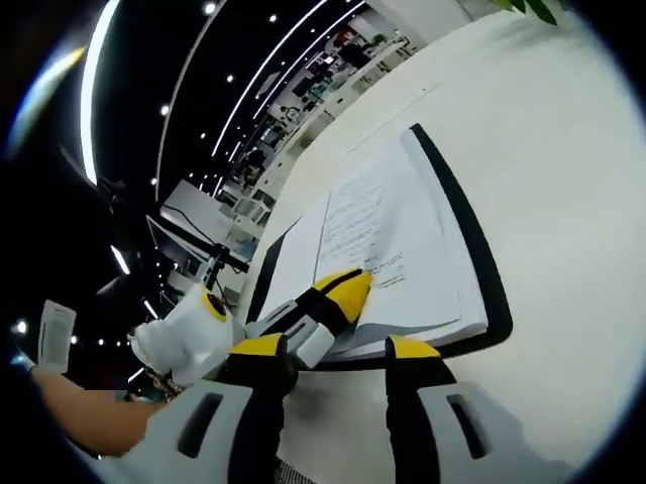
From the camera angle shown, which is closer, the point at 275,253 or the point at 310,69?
the point at 275,253

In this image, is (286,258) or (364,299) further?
(286,258)

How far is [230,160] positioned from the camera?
5.217 metres

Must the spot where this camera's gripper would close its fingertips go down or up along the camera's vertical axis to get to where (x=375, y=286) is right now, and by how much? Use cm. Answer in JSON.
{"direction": "up", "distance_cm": 2.8}

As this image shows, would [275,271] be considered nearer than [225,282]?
Yes

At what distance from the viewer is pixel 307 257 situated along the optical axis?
326 millimetres

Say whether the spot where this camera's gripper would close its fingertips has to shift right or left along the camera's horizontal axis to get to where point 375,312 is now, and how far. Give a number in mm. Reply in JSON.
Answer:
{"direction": "right", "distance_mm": 32}

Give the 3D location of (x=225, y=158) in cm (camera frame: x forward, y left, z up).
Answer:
(515.5, 300.5, 252.3)

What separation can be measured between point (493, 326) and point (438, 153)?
0.633 feet

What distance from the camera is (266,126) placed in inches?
197.46

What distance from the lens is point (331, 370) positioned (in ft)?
0.588

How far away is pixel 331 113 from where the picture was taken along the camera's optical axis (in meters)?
2.002

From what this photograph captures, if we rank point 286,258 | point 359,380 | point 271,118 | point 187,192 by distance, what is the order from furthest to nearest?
1. point 271,118
2. point 187,192
3. point 286,258
4. point 359,380

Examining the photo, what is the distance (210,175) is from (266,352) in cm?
642.5

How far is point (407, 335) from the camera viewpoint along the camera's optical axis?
129mm

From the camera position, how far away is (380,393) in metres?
0.128

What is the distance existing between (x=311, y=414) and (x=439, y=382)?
0.532ft

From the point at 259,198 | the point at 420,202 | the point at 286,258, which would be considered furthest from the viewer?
the point at 259,198

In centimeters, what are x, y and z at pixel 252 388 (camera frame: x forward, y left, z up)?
(6.2, 2.9, -5.2)

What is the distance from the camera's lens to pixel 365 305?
17.6 cm

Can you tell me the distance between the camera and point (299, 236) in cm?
41.2

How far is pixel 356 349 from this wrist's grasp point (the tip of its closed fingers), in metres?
0.042

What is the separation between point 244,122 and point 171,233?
605.5 cm

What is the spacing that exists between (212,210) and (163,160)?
1710 millimetres

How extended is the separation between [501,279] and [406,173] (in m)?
0.163

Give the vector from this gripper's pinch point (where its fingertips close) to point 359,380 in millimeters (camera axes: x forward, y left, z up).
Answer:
(24, -19, -48)

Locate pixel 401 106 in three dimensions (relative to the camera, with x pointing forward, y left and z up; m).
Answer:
(0.371, -0.151, 0.306)
